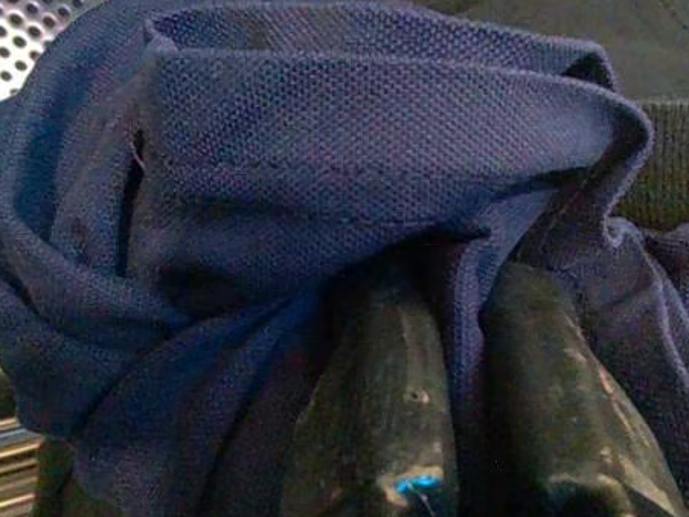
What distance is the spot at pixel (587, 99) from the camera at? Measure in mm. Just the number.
74
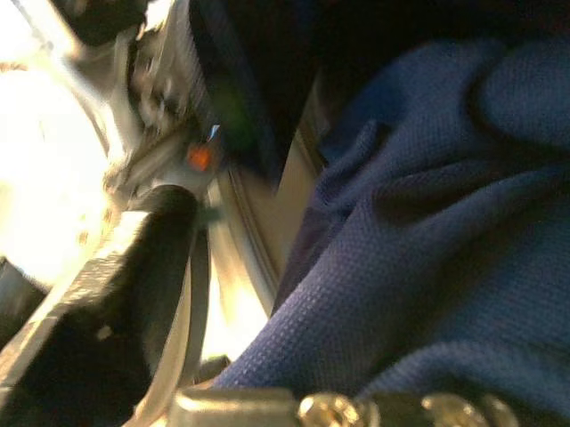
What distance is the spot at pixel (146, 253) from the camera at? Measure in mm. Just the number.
67
